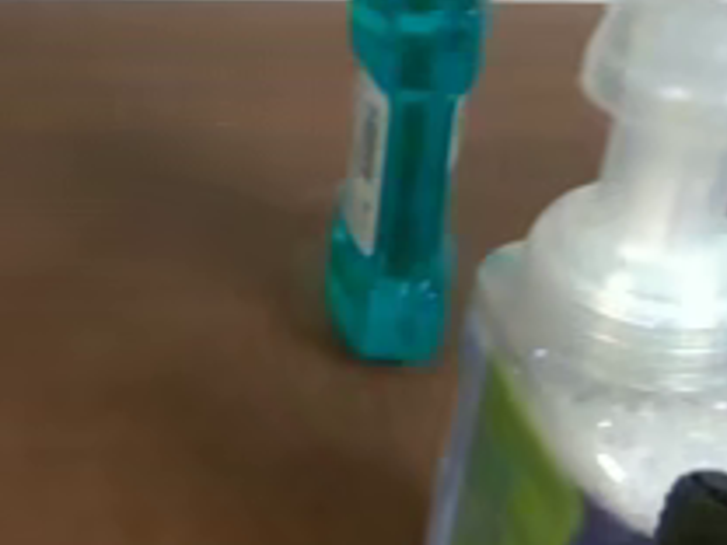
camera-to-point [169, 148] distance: 0.472 m.
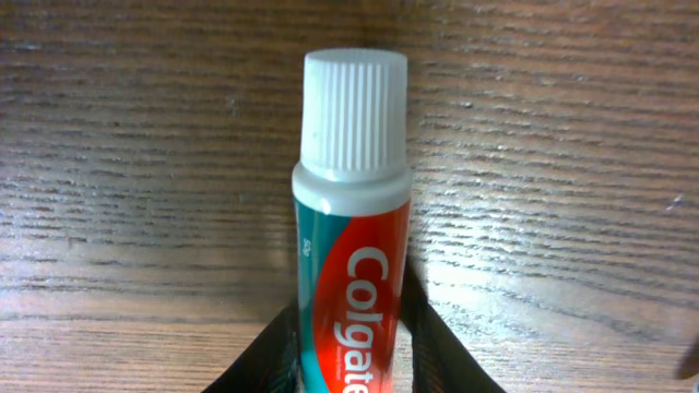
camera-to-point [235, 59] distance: 0.068 m.
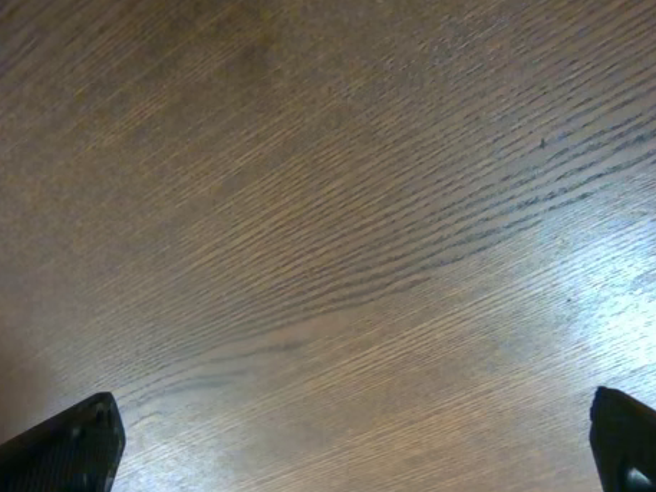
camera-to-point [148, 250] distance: 0.238 m.
